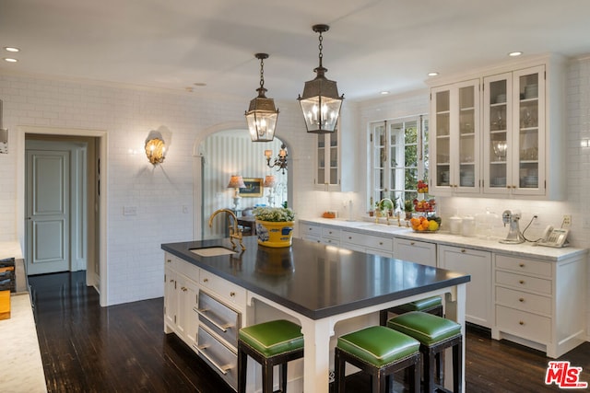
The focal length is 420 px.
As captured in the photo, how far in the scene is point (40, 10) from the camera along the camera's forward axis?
2969mm

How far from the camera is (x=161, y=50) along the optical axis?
386 cm

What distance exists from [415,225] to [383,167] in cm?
144

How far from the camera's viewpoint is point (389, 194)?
618 centimetres

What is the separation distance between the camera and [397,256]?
498cm

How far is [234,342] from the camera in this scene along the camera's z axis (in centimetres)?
283

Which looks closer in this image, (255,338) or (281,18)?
(255,338)

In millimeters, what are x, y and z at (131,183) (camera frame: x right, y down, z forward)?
(-2051, -162, 5320)

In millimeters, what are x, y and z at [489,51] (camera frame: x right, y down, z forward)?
(1758, -1313, 3828)

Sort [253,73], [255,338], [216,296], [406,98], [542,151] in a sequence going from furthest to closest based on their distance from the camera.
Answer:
[406,98]
[253,73]
[542,151]
[216,296]
[255,338]

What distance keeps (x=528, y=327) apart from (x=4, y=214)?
5.39m

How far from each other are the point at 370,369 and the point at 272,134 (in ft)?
7.04

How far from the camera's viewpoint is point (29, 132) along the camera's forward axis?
15.4ft

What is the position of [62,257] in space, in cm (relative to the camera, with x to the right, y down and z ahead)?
(-380, 99, 692)

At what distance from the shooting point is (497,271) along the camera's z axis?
4020 mm

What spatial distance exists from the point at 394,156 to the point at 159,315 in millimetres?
3763

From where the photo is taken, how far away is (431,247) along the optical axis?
4.58m

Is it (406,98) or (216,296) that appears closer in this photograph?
(216,296)

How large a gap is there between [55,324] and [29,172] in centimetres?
323

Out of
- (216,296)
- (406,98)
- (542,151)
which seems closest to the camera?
(216,296)

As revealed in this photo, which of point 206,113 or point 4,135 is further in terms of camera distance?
point 206,113

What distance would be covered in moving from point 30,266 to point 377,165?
5.61 meters

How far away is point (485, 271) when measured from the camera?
4.11 m
